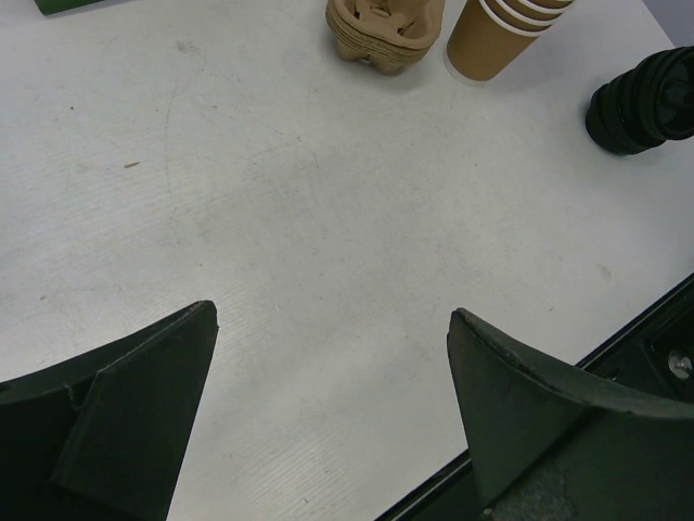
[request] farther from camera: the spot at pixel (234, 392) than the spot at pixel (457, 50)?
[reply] no
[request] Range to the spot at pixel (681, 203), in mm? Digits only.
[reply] 507
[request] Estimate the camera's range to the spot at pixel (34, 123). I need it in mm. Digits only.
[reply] 342
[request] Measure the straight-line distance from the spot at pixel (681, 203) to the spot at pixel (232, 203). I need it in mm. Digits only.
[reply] 521
